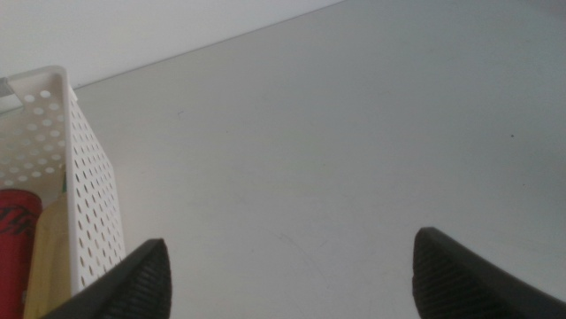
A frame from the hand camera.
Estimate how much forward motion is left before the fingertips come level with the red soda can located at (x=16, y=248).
21.1cm

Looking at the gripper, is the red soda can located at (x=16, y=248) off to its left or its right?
left

